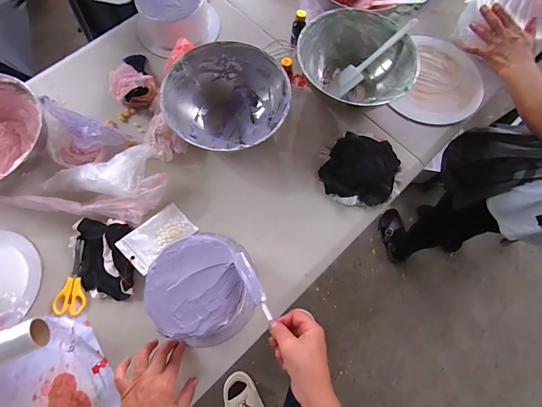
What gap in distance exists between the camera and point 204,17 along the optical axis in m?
0.711

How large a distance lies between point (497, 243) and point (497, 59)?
3.496 feet

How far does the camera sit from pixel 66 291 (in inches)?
21.56

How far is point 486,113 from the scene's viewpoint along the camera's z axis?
1.547 metres

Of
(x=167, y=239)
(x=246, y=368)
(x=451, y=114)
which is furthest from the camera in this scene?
(x=246, y=368)

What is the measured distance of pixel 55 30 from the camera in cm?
179.3

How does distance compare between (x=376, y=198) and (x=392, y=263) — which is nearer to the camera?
(x=376, y=198)

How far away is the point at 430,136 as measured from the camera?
2.181 ft

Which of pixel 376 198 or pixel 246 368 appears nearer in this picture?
pixel 376 198

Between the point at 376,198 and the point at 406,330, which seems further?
the point at 406,330

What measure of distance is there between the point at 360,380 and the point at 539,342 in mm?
769

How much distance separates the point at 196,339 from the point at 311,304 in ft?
2.800

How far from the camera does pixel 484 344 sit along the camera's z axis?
124.7cm

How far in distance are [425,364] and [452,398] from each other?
15.0cm

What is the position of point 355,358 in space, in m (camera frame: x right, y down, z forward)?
(0.333, 0.613, 1.190)

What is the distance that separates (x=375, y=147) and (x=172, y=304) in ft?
1.653

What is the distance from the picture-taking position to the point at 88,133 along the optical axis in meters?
0.592

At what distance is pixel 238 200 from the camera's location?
619mm

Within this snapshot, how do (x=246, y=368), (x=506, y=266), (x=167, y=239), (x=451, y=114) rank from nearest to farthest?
(x=167, y=239)
(x=451, y=114)
(x=246, y=368)
(x=506, y=266)

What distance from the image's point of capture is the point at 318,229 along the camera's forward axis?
604mm

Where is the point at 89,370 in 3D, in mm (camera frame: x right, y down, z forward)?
(-309, 284, 510)

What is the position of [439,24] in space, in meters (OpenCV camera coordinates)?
(0.459, -0.487, 0.818)

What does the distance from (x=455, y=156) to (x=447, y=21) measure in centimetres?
37.4
